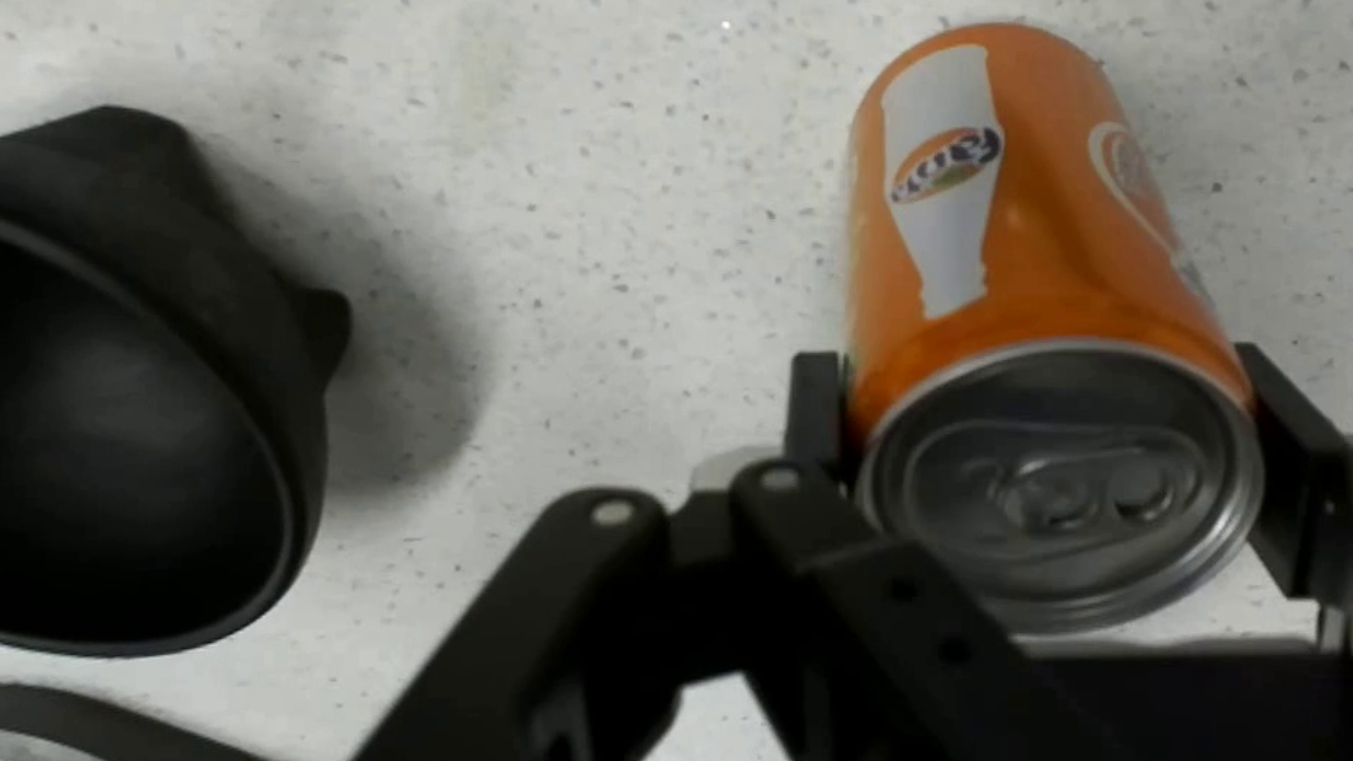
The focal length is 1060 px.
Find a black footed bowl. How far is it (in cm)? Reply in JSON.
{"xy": [97, 395], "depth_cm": 25.2}
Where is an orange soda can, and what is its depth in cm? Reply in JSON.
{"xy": [1012, 206], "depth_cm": 15.6}
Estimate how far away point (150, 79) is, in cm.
22.3
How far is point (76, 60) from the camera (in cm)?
22.2
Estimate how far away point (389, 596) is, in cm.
31.9
